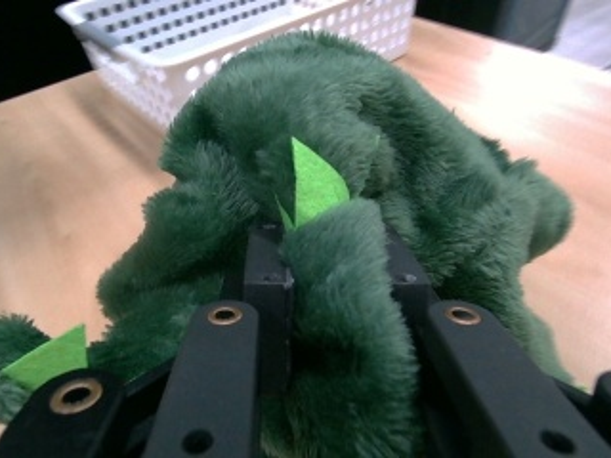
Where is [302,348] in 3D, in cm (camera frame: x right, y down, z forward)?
(-0.1, 2.3, 8.0)

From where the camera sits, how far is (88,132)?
0.372m

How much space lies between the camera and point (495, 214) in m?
0.100

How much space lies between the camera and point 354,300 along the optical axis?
0.073 m

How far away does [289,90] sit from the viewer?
97 millimetres

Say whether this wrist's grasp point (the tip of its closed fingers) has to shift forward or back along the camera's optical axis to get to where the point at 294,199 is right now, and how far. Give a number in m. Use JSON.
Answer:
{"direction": "back", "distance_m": 0.022}

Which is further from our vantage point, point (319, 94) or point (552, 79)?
point (552, 79)

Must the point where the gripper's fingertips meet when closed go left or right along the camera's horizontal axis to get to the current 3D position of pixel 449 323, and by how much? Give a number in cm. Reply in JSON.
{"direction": "right", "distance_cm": 2.1}

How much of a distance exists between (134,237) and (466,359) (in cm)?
25.1

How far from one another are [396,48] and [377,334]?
41.7 centimetres

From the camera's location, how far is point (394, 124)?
10.8 cm

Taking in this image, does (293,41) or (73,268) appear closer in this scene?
(293,41)

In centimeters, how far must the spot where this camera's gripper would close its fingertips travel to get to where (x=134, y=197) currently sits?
23.3

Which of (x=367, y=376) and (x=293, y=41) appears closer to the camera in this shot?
(x=367, y=376)

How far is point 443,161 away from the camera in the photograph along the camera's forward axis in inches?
4.18

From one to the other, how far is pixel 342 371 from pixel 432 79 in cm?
39.4

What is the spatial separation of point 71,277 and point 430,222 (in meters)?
0.229

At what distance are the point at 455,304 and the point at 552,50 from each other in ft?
7.578

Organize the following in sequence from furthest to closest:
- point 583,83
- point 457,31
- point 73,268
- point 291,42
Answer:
point 457,31, point 583,83, point 73,268, point 291,42

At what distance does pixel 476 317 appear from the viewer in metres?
0.073

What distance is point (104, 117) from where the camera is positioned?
0.390 metres

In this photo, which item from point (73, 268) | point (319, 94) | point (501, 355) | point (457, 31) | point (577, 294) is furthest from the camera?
point (457, 31)

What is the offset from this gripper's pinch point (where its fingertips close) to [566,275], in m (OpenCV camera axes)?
(0.140, 0.017, 0.122)

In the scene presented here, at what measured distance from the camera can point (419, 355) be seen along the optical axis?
7.3cm

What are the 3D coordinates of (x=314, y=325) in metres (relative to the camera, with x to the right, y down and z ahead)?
(0.002, 0.018, 0.077)

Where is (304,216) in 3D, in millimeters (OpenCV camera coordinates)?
(0, -3, 88)

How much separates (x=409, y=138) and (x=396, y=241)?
0.101ft
